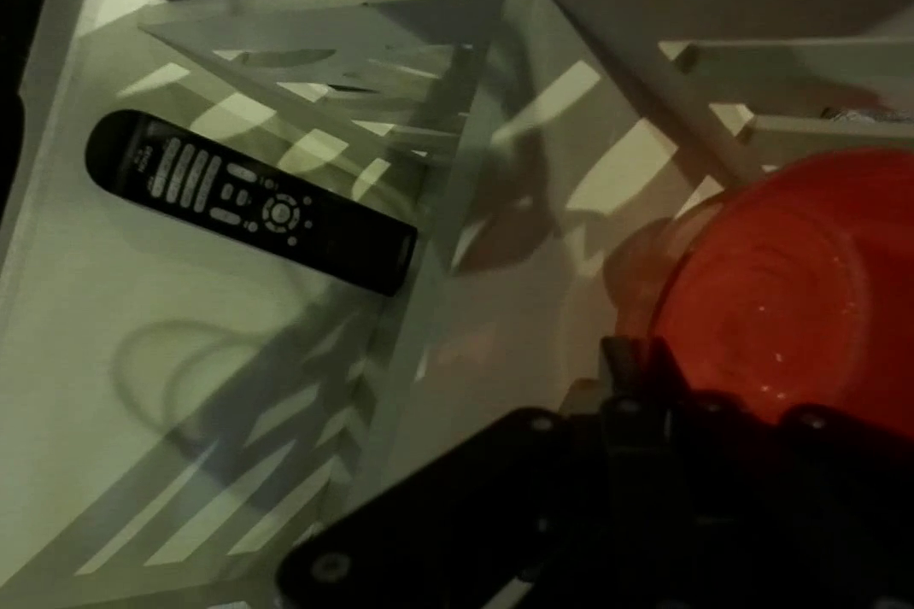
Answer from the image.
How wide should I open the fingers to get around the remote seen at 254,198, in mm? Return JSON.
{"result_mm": 52}

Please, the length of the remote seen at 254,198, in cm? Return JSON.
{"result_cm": 23.2}

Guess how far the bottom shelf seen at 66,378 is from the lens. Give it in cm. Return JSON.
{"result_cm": 38.0}

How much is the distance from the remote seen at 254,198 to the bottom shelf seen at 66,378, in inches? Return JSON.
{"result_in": 6.1}

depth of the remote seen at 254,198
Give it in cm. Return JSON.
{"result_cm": 40.6}

